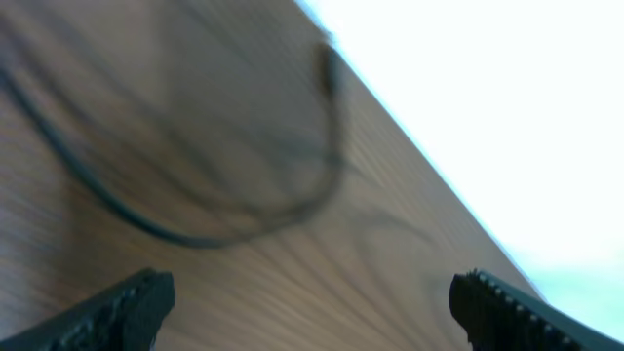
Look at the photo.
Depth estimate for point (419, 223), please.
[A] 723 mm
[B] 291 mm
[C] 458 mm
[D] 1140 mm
[B] 291 mm
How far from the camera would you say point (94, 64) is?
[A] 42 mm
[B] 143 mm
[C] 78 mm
[B] 143 mm
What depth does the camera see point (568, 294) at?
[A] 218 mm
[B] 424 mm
[B] 424 mm
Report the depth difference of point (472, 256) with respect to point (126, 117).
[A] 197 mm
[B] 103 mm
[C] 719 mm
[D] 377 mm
[A] 197 mm
